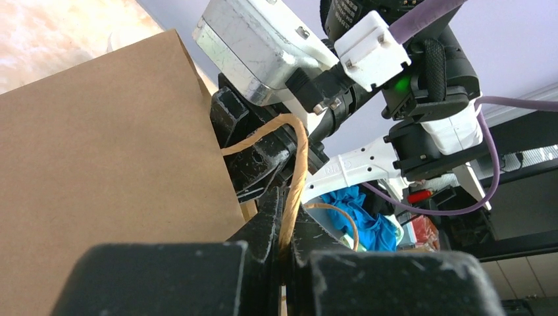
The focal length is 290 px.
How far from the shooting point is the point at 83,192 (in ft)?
0.52

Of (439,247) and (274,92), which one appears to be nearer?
(274,92)

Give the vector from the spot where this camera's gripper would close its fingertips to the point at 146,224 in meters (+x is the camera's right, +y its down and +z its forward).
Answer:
(-0.075, 0.017, 0.006)

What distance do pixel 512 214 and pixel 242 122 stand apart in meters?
4.97

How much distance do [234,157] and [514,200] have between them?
5.00 metres

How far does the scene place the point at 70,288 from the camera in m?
0.03

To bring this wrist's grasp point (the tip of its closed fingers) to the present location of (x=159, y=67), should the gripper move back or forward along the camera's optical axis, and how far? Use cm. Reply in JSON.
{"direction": "forward", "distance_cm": 2.6}

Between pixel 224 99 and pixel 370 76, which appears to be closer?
pixel 370 76

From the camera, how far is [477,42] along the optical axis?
606 mm

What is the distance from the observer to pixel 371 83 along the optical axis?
0.351ft

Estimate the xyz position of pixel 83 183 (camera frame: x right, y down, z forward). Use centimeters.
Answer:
(-11.3, 1.4, 16.0)

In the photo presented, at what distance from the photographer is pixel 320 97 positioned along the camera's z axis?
0.338 ft

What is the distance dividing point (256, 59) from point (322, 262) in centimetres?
8.5

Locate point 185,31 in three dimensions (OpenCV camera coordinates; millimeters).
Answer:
(-241, -312, 694)

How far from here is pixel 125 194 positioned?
0.16m

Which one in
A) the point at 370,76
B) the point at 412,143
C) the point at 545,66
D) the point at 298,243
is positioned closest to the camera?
the point at 298,243

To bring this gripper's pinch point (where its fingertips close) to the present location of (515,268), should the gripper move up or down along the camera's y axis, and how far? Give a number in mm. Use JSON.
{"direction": "down", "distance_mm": 1455}

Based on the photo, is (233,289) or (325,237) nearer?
(233,289)

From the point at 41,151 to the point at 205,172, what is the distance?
0.320 feet

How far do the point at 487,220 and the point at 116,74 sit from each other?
5015mm

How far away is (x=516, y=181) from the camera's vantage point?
3.98 meters

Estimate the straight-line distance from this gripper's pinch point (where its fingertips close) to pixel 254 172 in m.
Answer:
0.03

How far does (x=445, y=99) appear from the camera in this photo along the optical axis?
21.8 cm

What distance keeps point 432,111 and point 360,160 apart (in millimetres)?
249

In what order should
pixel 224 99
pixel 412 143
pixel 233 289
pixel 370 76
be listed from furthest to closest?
pixel 412 143 > pixel 224 99 > pixel 370 76 > pixel 233 289

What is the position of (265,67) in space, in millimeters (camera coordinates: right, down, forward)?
(-7, -33, 103)

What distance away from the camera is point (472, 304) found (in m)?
0.03
